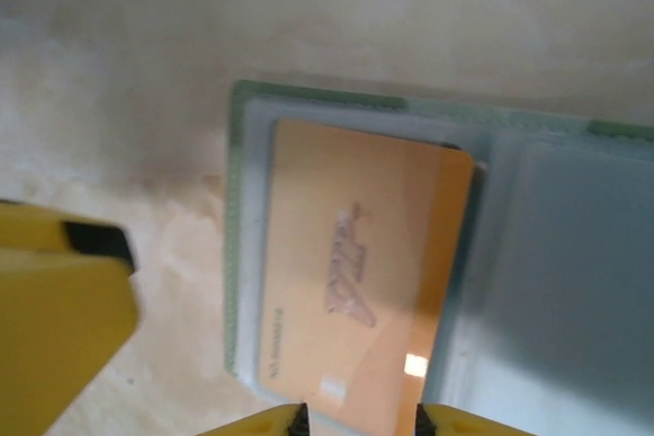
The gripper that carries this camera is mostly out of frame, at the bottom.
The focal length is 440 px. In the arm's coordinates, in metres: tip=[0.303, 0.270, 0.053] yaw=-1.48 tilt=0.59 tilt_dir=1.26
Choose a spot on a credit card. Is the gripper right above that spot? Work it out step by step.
Credit card: at (355, 276)
Going straight down, the gripper lands at: (420, 369)
Gap right in the picture ≈ -0.019 m
Gap up in the picture ≈ 0.023 m
Picture right, in the arm's axes = (cos(yaw), sin(yaw)) = (cos(-1.48), sin(-1.48)) = (0.091, -0.996)
Picture up, in the arm's axes = (-sin(yaw), cos(yaw)) = (0.996, 0.091)
Move = gap right * picture right + gap up * picture up = -0.019 * (0.091, -0.996) + 0.023 * (0.996, 0.091) = (0.021, 0.021) m
Target = tip + move = (0.303, 0.270) + (0.021, 0.021) = (0.324, 0.291) m
Length of the move = sqrt(0.021^2 + 0.021^2) = 0.030 m
Lined up (within 0.02 m)? 0.030 >= 0.02, so no
